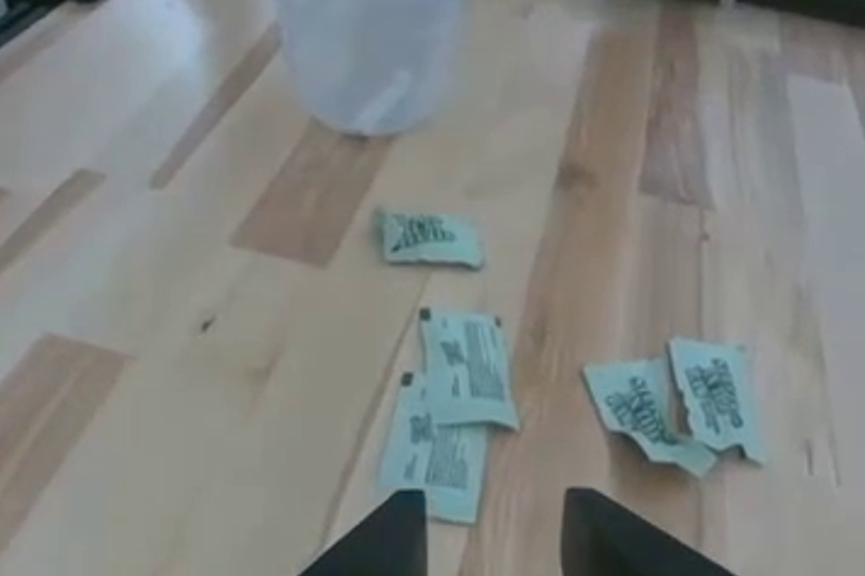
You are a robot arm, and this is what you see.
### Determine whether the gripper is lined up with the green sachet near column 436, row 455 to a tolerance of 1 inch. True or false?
False.

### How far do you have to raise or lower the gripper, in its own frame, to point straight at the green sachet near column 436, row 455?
Move the gripper 67 millimeters down.

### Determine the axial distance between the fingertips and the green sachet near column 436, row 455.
Looks like 160 millimeters.

